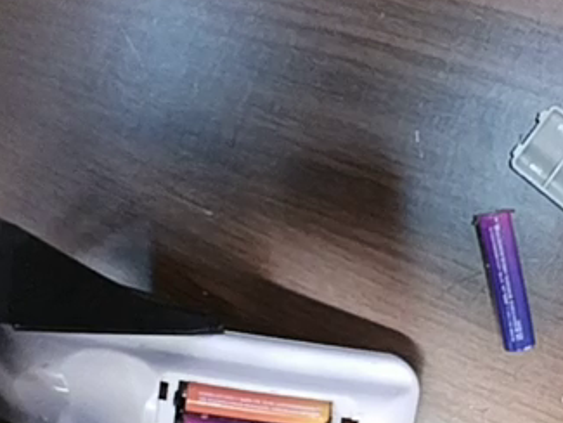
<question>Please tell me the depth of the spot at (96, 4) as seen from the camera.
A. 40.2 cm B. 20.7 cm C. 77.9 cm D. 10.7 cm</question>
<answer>B.</answer>
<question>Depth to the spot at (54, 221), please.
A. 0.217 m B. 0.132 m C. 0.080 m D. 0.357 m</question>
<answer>A.</answer>
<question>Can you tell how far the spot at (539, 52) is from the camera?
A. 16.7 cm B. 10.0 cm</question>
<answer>A.</answer>
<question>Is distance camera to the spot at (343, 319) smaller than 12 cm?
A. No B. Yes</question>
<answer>A.</answer>
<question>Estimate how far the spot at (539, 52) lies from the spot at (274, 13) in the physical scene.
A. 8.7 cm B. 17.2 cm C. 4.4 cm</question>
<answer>A.</answer>
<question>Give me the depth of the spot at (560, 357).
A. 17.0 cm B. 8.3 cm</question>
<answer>A.</answer>
